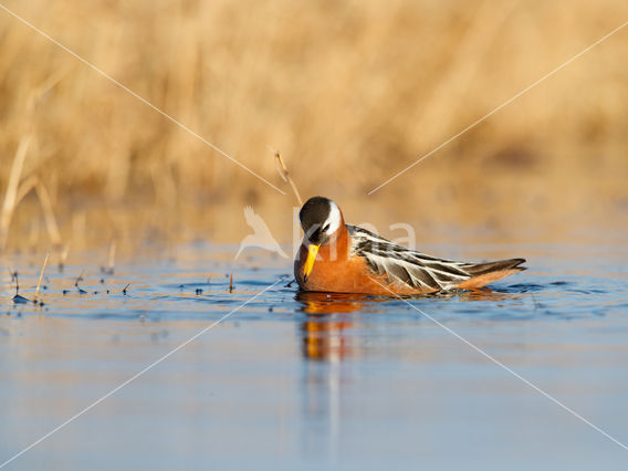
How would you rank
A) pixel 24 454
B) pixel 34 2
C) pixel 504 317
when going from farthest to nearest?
pixel 34 2
pixel 504 317
pixel 24 454

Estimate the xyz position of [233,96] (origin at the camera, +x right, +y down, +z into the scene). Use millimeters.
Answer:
(-1192, -2064, 16765)

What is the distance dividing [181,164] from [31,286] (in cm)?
759

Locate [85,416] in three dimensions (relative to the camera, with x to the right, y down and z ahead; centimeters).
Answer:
(-117, 92, 577)

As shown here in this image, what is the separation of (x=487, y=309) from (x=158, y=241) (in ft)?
18.1

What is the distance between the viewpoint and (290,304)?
30.5ft

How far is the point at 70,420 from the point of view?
5.69 metres

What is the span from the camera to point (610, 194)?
18148mm

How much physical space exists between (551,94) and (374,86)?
599 centimetres

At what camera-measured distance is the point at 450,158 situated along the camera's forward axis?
22189mm

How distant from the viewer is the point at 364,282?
386 inches

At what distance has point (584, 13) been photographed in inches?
904

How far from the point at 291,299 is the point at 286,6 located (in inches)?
344

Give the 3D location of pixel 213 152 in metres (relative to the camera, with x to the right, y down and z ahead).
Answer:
(-1.52, -1.27, 17.16)

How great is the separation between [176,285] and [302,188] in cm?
743

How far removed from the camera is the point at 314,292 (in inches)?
390

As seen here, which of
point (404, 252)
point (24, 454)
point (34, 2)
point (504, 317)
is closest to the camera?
point (24, 454)

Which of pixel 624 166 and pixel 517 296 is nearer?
pixel 517 296

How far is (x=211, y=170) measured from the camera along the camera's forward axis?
17442 mm

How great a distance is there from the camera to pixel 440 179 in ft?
66.9

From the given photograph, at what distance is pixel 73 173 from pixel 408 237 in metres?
5.84

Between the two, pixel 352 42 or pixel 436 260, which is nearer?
pixel 436 260

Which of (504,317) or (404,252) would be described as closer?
(504,317)
